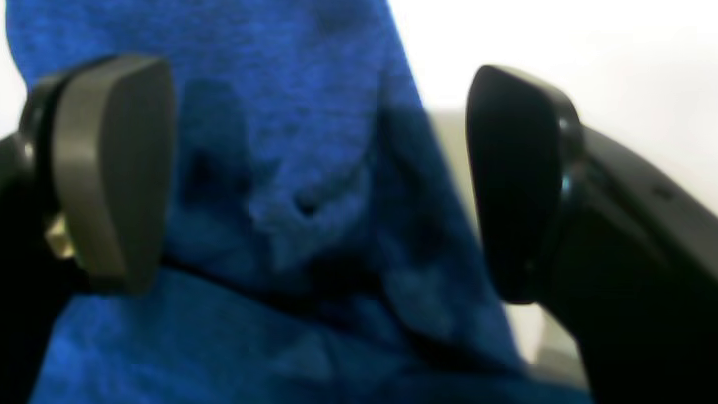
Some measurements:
[request] Could you estimate how far the surface at (580, 53) is from the camera?
[reply] The surface at (580, 53) sits about 12.8 centimetres away.
[request] Could you estimate how far the surface at (621, 198) is from the camera?
[reply] The surface at (621, 198) sits about 7.4 centimetres away.
[request] Could you estimate how far the surface at (541, 197) is from the camera?
[reply] The surface at (541, 197) sits about 8.3 centimetres away.
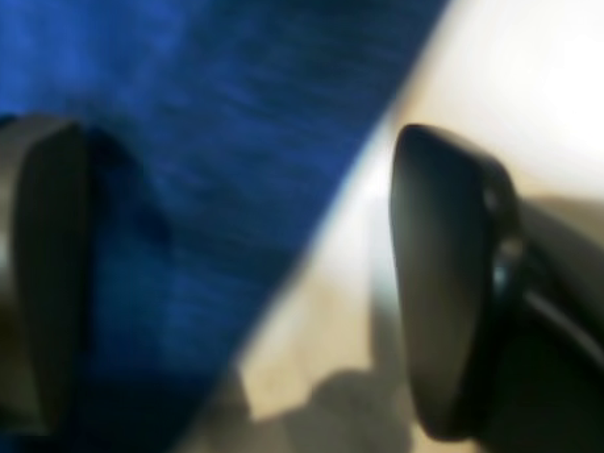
[request] Could you estimate how far the surface at (238, 281) is from the camera?
[reply] The surface at (238, 281) sits about 12.2 centimetres away.
[request] Could you estimate how far the surface at (105, 407) is from the camera?
[reply] The surface at (105, 407) sits about 12.9 centimetres away.
[request] Could you estimate how far the surface at (496, 374) is from the camera?
[reply] The surface at (496, 374) sits about 8.9 centimetres away.
